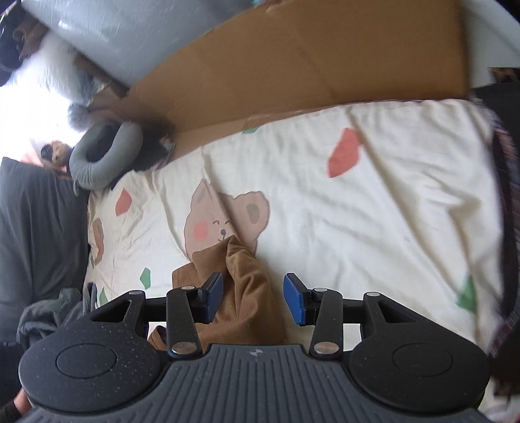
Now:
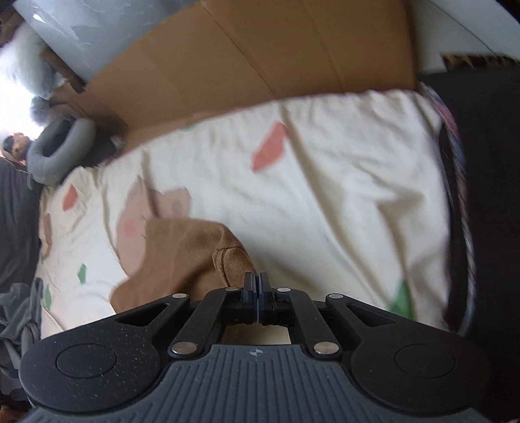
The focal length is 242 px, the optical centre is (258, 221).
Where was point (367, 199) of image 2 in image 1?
[437, 203]
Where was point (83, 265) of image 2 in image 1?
[146, 269]
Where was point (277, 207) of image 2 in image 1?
[358, 211]
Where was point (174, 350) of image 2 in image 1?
on the gripper
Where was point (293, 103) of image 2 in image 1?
[358, 109]
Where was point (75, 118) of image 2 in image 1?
[120, 122]
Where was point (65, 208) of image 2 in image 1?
[118, 213]
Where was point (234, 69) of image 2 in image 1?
[296, 74]
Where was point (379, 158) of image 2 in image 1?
[444, 166]
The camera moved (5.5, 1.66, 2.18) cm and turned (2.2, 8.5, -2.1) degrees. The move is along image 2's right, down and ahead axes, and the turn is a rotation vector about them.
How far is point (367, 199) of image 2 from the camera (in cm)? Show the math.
Same point in image 1: (437, 203)
Lens distortion: too large to triangulate
Depth: about 20.3 cm
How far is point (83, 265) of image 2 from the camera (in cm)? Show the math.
Same point in image 1: (146, 269)
Lens distortion: too large to triangulate
Depth: about 39.3 cm
